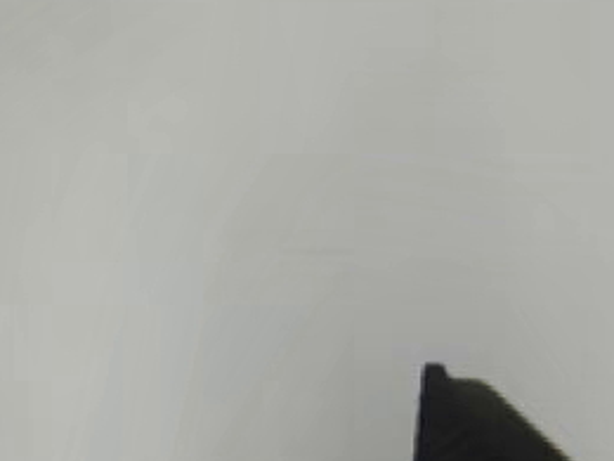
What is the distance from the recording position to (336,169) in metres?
0.400

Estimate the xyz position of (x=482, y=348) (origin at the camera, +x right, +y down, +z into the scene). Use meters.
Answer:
(0.054, 0.036, 0.364)

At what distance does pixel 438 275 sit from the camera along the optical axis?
379mm

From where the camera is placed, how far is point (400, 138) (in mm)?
409

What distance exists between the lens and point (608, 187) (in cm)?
40.2

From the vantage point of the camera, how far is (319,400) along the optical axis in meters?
0.351

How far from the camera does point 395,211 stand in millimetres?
391

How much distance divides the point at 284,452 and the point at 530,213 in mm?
119

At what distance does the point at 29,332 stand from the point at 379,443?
11.3 cm

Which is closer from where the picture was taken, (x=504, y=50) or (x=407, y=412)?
(x=407, y=412)

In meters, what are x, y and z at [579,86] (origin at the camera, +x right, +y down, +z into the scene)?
(0.097, -0.052, 0.428)

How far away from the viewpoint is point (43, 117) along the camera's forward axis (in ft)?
1.336

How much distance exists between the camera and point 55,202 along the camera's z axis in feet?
1.268

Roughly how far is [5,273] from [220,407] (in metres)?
0.085

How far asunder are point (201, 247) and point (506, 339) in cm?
10.1

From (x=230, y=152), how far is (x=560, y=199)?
4.44 inches

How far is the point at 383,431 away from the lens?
1.138 ft

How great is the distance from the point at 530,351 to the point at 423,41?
13.1 cm

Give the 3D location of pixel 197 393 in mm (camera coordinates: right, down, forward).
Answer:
(-33, 49, 350)
